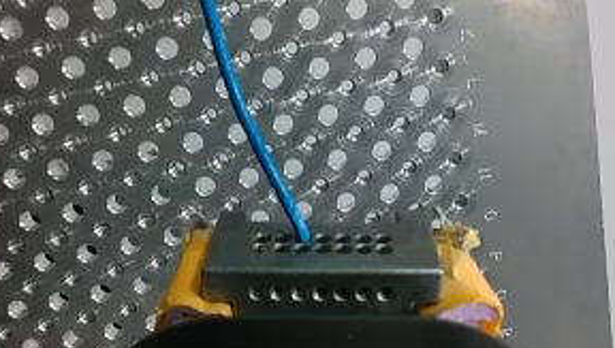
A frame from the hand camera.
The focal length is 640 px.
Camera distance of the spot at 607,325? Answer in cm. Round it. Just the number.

33

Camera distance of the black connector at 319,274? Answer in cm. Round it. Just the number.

11

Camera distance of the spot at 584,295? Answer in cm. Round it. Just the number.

33

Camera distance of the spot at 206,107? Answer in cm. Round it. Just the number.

29

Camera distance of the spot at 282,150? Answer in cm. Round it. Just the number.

31

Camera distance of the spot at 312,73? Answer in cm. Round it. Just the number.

30

